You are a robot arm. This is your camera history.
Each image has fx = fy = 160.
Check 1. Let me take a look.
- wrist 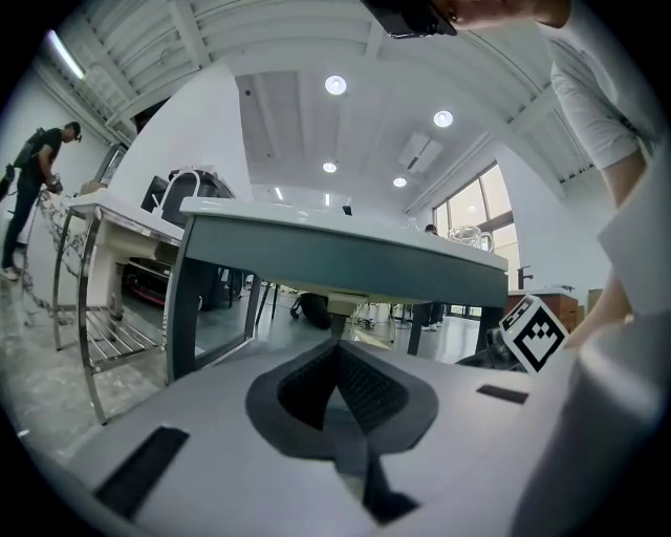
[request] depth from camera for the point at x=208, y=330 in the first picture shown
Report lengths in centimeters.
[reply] 71.0
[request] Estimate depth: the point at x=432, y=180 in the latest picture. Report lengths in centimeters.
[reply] 508.3
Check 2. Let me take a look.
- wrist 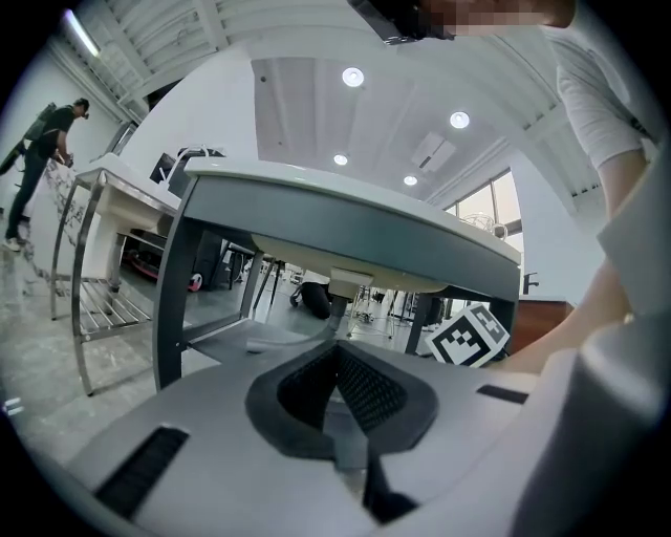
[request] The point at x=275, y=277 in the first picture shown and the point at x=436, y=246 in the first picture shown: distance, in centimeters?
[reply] 25.0
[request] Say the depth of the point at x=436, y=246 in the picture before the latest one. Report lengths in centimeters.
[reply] 22.3
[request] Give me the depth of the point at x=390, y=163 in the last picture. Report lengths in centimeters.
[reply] 522.3
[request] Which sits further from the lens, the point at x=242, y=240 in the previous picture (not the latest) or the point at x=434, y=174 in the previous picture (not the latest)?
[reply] point at x=434, y=174 in the previous picture (not the latest)
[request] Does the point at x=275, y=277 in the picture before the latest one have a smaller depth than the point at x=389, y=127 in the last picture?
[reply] Yes.
